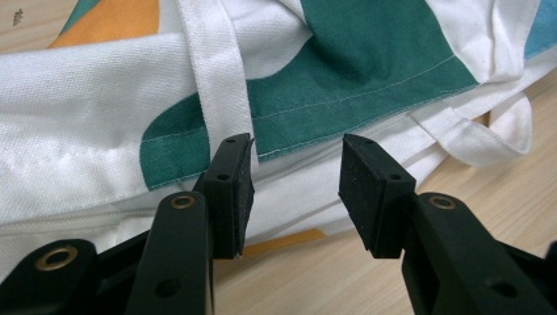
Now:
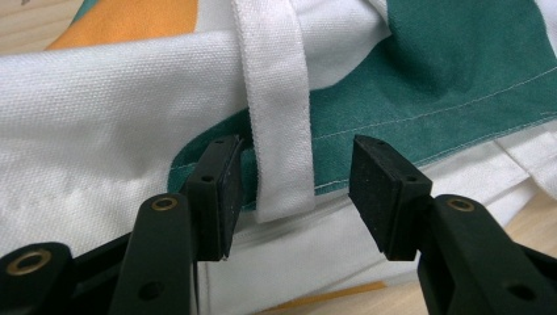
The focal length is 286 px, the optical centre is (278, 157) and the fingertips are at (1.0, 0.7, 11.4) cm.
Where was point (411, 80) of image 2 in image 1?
[338, 70]
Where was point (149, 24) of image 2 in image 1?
[121, 31]
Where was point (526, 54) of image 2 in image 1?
[429, 47]
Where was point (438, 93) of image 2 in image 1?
[362, 80]
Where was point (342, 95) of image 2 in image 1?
[280, 83]
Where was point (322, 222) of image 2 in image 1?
[271, 186]
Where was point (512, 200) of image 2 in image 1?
[427, 162]
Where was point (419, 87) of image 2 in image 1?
[345, 75]
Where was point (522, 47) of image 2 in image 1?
[425, 42]
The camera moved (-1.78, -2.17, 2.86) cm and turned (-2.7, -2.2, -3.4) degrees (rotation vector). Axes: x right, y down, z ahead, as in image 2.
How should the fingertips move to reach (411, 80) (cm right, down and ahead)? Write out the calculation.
Same point in image 1: (338, 70)
Lens distortion: small
With the camera's turn undone = (338, 70) rotated by (2.7, 2.2, 3.4) degrees = (356, 58)
Parallax in x = 356 - 411 = -55 px
Pixels from centre = 356 - 278 = 78 px
Depth = (focal length · move right - pixels from centre · move ahead) / parallax = (286 · (-1.78) - 78 · 2.86) / (-55) = (-509.08 - 223.08) / (-55) = -732.16 / (-55) = 13.3 cm
Right of the camera = (x - centre x) · depth / focal length = (411 - 278) · 13.3 / 286 = 6.2 cm
Down from the camera = (y - centre y) · depth / focal length = (80 - 157) · 13.3 / 286 = -3.6 cm
Offset = (right, down, depth) - fingertips = (6.2, -3.6, 13.3) - (1.0, 0.7, 11.4) = (5.2, -4.3, 1.9) cm
Between the fingers? no
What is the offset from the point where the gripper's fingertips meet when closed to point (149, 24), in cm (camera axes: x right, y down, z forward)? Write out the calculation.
Same point in image 1: (121, 31)
Lens distortion: small
With the camera's turn undone = (121, 31) rotated by (2.7, 2.2, 3.4) degrees = (140, 8)
Parallax in y = 8 - 24 = -16 px
Pixels from centre = 8 - 157 = -149 px
Depth = (focal length · move down - pixels from centre · move ahead) / parallax = (286 · (-2.17) - (-149) · 2.86) / (-16) = (-620.62 - (-426.14)) / (-16) = -194.48 / (-16) = 12.2 cm
Right of the camera ≈ -5.6 cm
Down from the camera ≈ -5.8 cm
Offset = (right, down, depth) - fingertips = (-5.6, -5.8, 12.2) - (1.0, 0.7, 11.4) = (-6.6, -6.5, 0.8) cm
Between the fingers? no
